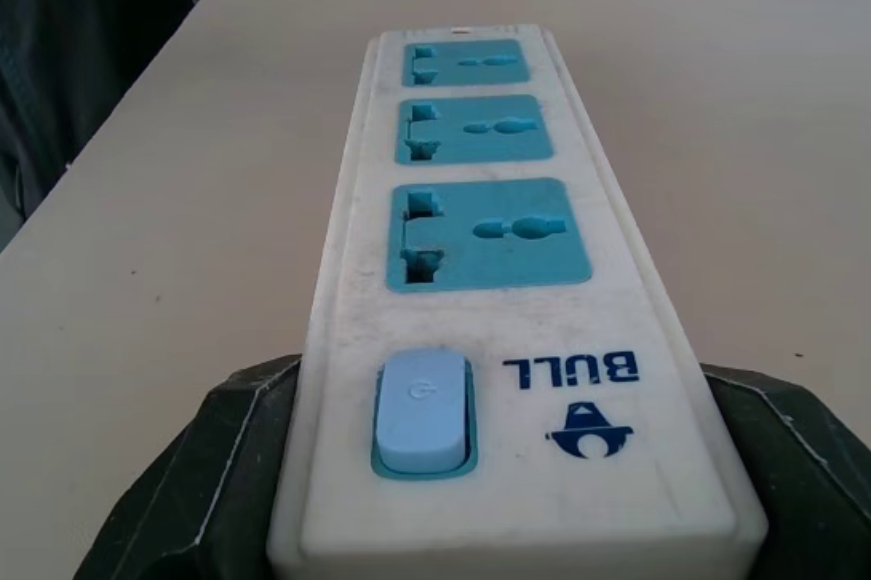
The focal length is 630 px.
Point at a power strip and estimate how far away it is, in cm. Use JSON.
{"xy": [512, 473], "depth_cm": 7.4}
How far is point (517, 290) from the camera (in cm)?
9.7
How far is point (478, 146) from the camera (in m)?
0.13
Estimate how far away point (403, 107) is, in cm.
15.1
